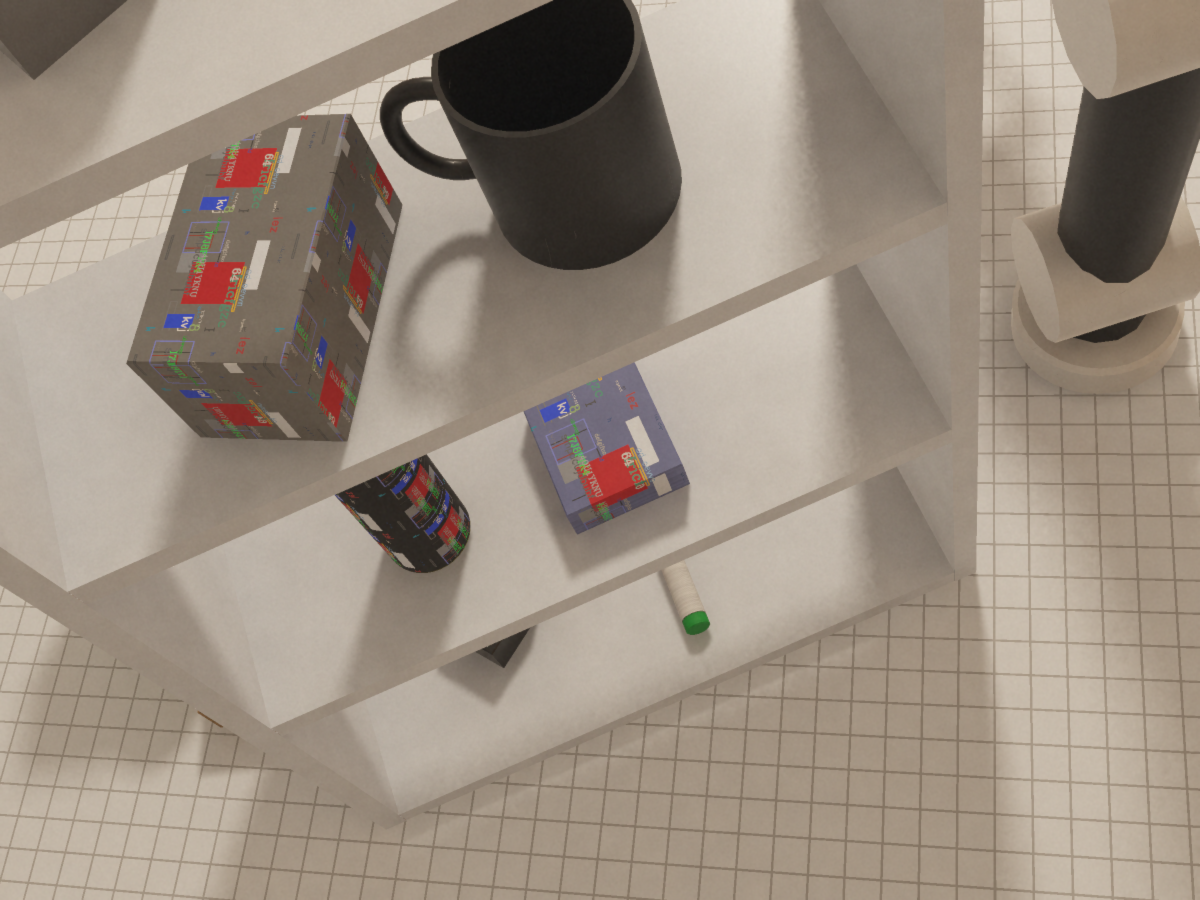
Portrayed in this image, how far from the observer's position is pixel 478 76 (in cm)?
65.9

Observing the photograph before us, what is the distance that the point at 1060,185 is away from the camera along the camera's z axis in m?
1.174

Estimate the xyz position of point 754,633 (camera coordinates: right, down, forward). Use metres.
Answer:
(0.109, 0.130, 1.047)

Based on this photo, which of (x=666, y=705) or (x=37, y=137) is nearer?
(x=37, y=137)

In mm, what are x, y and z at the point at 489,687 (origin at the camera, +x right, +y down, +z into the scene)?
(-80, 172, 1072)

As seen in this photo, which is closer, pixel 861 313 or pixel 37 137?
pixel 37 137

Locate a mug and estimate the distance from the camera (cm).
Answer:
(573, 166), 61.1 cm

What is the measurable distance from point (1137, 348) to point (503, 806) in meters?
0.559

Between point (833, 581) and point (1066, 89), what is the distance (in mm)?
474

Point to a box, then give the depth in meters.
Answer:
(271, 284), 0.621 meters

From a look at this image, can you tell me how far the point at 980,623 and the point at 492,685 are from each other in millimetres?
350

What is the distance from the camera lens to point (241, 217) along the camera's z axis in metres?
0.641

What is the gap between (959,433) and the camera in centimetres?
84.9

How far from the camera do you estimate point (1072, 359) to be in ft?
3.499

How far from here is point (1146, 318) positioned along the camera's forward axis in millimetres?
1068

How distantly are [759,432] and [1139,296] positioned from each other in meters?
0.317

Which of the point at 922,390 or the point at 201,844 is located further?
the point at 201,844

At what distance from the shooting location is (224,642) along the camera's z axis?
0.837 meters

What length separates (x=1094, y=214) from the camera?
0.922 metres
